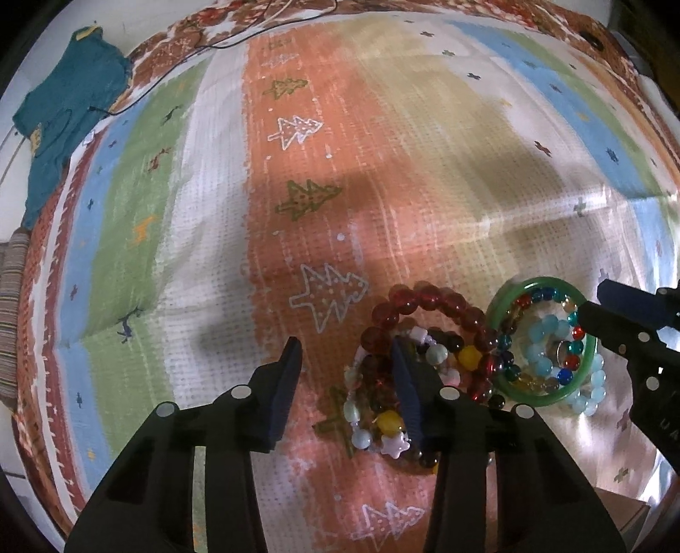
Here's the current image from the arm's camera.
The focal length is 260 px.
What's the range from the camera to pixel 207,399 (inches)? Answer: About 4.8 inches.
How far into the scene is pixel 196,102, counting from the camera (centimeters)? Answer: The camera is 20.6 centimeters from pixel 196,102.
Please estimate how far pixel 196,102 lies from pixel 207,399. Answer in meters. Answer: Just about 0.291 meters.
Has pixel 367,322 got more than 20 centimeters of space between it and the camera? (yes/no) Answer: No.
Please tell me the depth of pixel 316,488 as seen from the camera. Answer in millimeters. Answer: It's about 103 millimeters away.
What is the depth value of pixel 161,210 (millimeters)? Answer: I'd say 166 millimeters.
